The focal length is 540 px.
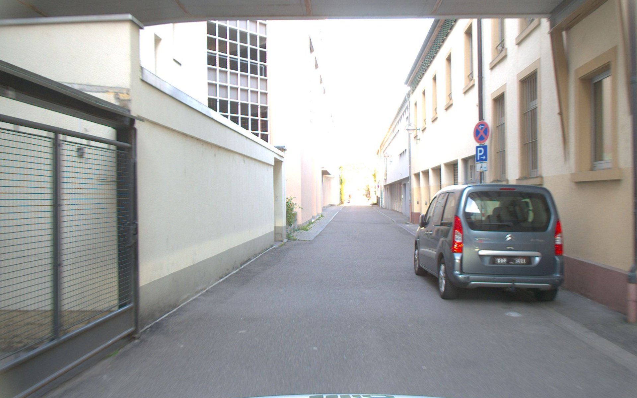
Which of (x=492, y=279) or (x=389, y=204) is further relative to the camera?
(x=389, y=204)

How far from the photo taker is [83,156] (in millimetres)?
5923

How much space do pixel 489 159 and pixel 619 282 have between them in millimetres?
7019

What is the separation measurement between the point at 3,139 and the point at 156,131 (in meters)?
1.67

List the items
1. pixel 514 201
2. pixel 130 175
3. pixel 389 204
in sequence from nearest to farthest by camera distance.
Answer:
1. pixel 130 175
2. pixel 514 201
3. pixel 389 204

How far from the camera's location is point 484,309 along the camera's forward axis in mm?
7498

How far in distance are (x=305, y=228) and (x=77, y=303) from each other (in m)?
18.4

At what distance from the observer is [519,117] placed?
11.9 m

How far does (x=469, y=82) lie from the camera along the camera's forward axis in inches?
677

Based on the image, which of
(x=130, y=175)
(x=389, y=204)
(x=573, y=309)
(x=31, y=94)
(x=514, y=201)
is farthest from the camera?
(x=389, y=204)

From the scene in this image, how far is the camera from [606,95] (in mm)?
8335

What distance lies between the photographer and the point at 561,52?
29.7 feet

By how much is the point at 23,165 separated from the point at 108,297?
1.73 m

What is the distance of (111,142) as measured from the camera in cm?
597

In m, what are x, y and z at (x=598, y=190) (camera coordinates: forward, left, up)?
(8.13, -4.17, 0.08)

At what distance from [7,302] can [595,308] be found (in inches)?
298

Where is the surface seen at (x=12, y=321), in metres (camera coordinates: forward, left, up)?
(6.03, 3.51, -1.34)

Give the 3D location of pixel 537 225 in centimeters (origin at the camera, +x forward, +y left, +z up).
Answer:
(798, -318, -42)

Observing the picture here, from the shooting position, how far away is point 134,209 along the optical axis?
5.83 meters

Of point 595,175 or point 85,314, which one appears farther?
point 595,175

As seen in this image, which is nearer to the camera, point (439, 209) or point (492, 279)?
point (492, 279)

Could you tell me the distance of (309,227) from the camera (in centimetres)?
2480

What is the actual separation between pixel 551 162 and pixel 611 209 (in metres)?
2.47
